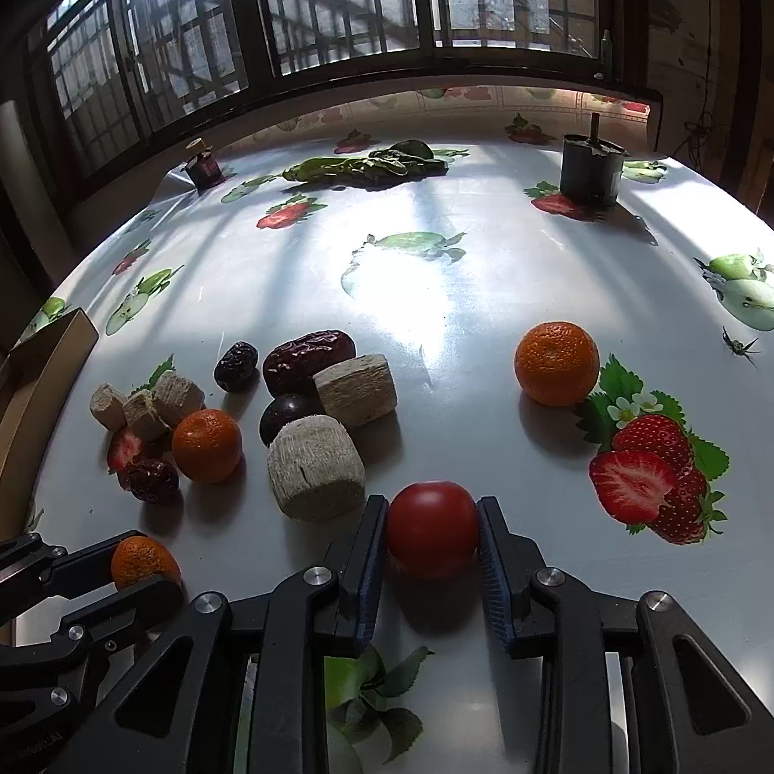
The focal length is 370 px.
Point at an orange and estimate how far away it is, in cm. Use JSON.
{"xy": [555, 361], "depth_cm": 13.3}
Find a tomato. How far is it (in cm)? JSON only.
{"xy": [432, 516], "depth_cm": 10.3}
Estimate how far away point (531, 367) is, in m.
0.14
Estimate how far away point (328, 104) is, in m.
0.84
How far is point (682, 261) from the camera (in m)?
0.22
